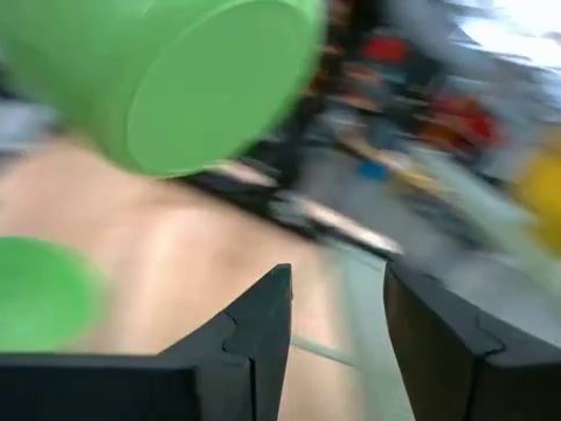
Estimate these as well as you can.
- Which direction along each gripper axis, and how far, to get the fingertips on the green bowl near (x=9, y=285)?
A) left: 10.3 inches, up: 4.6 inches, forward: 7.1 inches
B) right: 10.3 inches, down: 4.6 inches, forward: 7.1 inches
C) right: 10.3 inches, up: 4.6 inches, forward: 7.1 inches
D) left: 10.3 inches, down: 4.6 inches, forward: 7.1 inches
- D)
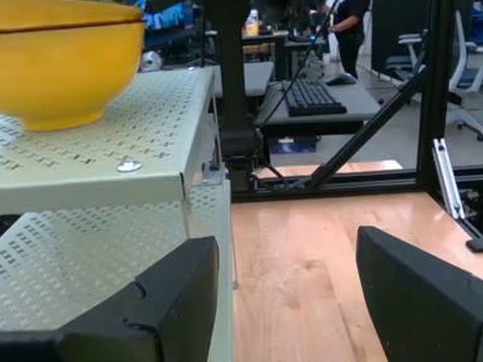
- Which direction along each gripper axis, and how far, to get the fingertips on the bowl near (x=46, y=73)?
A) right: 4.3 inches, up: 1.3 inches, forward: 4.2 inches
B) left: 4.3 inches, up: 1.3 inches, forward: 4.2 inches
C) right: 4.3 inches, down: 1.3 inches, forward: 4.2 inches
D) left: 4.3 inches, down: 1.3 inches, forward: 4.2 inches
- B)
